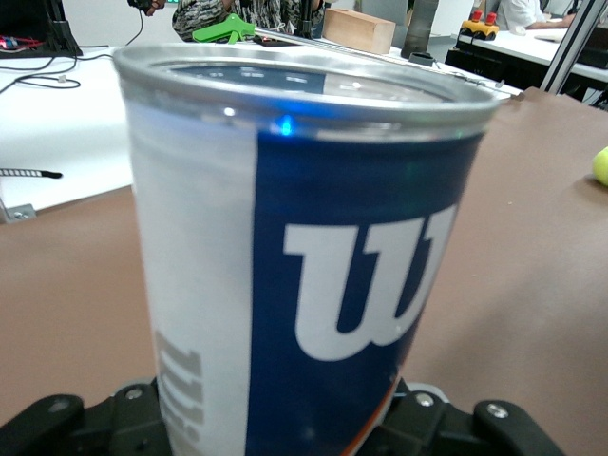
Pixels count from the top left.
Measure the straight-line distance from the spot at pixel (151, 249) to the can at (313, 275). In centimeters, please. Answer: 3.4
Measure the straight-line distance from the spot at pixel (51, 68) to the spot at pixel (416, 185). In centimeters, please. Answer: 93.0
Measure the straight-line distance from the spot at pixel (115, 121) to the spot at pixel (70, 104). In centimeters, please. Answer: 11.1
